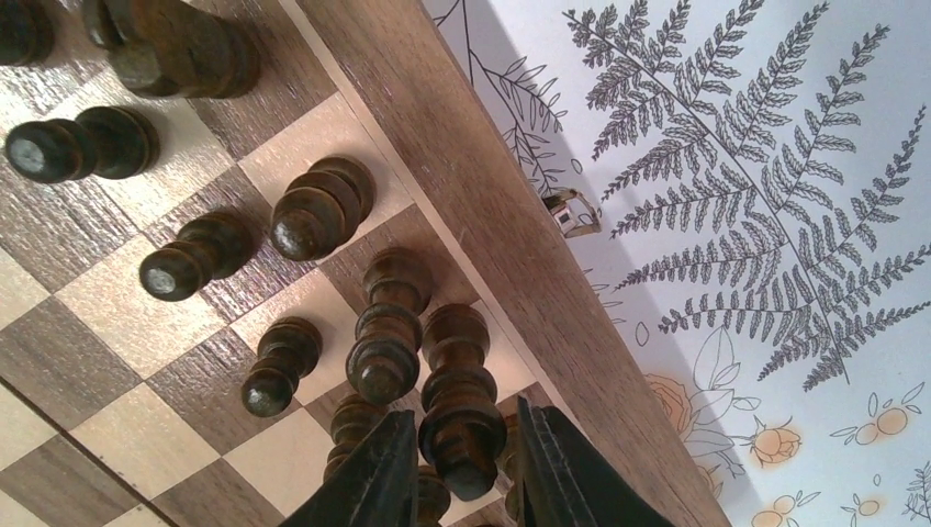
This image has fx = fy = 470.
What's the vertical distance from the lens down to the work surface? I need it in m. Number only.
0.139

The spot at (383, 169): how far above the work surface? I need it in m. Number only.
0.025

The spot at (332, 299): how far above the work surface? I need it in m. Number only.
0.025

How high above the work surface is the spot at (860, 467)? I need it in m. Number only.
0.000

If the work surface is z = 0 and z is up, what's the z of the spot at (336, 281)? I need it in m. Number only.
0.025

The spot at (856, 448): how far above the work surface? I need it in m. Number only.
0.000

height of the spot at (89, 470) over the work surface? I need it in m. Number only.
0.026

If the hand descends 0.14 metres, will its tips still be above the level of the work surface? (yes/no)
no

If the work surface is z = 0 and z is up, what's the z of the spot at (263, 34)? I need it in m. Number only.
0.025

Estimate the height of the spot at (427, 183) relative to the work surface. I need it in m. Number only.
0.025

